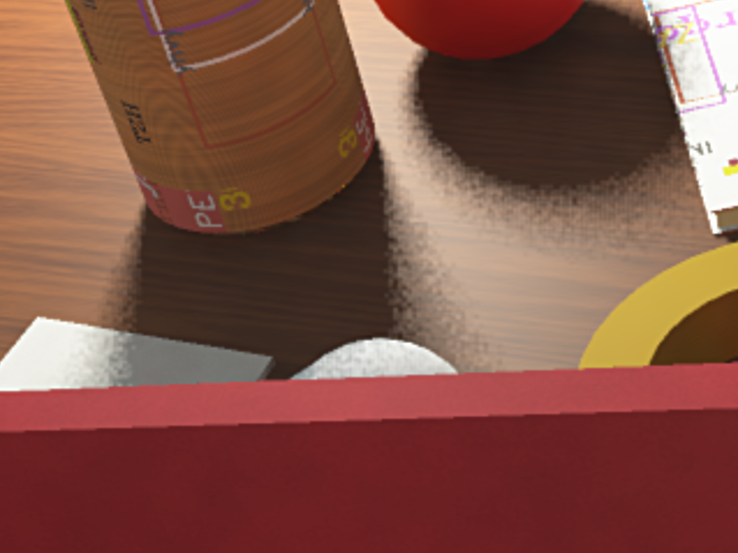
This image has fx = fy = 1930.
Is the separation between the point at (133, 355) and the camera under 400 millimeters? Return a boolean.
false
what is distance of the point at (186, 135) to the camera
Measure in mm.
604 millimeters
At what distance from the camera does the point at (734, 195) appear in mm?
575 millimeters
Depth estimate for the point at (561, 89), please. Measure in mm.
655 millimeters
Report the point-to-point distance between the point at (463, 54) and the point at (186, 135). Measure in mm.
109 millimeters
